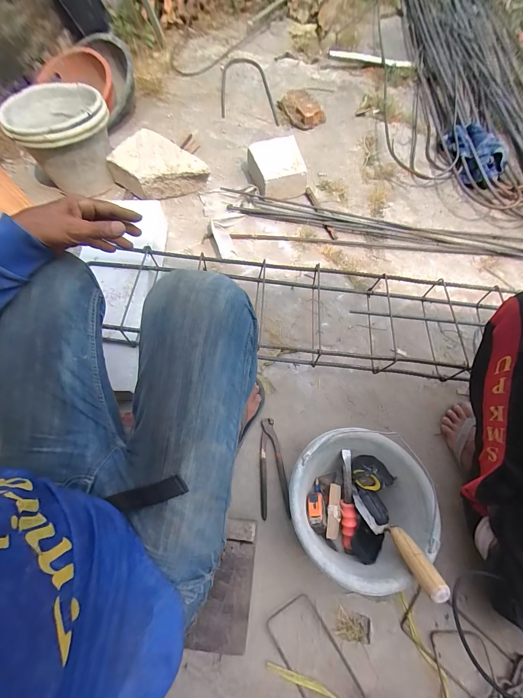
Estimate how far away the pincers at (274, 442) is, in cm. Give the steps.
Edge pixels: (266, 418), (289, 519)
Real size ≈ 24.6 cm
Size in the image = √((289 - 266)² + (519 - 418)²) = 104 px
Focal length ≈ 310 px
Depth = focal length × real size / size in the image = 310 × 24.6 / 104 = 73.3 cm
